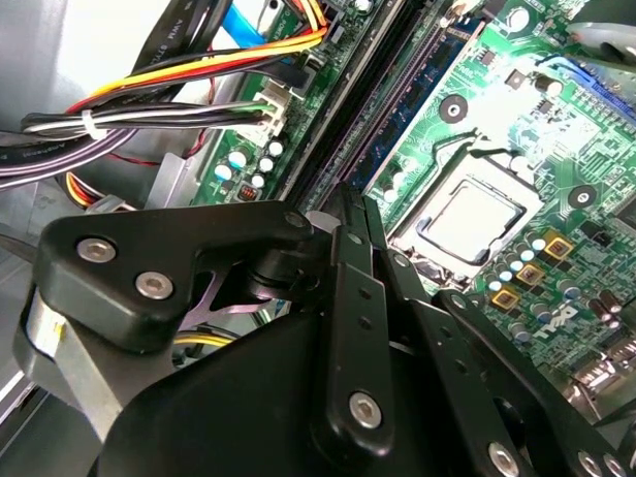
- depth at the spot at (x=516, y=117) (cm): 17.2
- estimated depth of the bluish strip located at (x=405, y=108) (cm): 17.1
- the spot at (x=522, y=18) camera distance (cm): 15.3
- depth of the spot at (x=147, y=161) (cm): 21.2
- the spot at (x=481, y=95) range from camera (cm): 16.9
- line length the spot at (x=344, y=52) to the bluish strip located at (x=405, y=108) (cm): 3.4
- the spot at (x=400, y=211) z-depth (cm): 19.7
